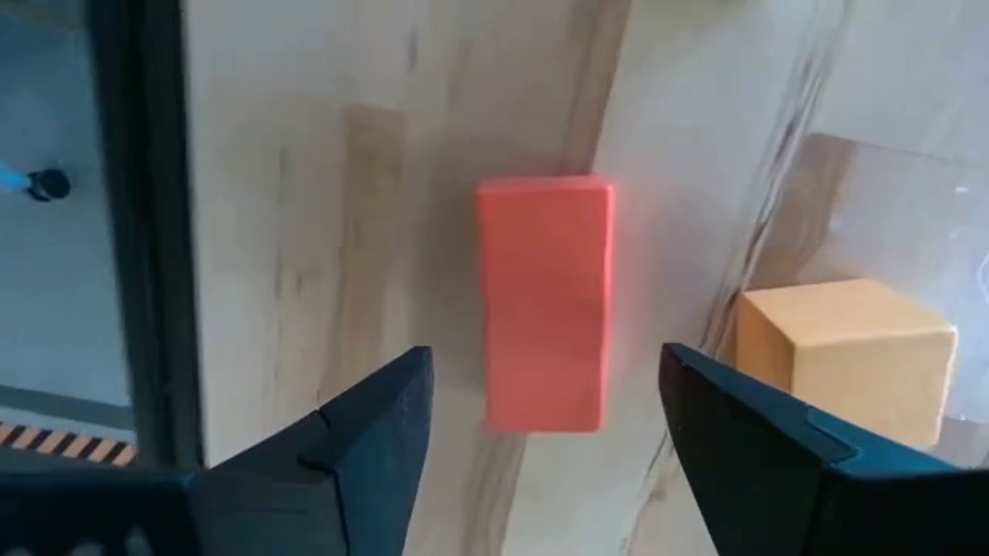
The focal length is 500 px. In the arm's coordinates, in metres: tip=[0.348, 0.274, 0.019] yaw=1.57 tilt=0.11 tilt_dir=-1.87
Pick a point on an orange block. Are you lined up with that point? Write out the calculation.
Orange block: at (544, 215)
Going straight down, the gripper lands at: (551, 351)
Gap right in the image ≈ -0.003 m
Gap up in the image ≈ 0.032 m
Image right, in the arm's axes = (cos(yaw), sin(yaw)) = (cos(1.57), sin(1.57)) = (0.001, 1.000)
Image up, in the arm's axes = (-sin(yaw), cos(yaw)) = (-1.000, 0.001)
Move = gap right × image right + gap up × image up = -0.003 × (0.001, 1.000) + 0.032 × (-1.000, 0.001) = (-0.032, -0.003) m
Goal = tip + move = (0.348, 0.274) + (-0.032, -0.003) = (0.316, 0.271) m
Length of the move = √((-0.032)² + (-0.003)²) = 0.032 m
Lined up (within 0.02 m)? 0.032 ≥ 0.02, so no
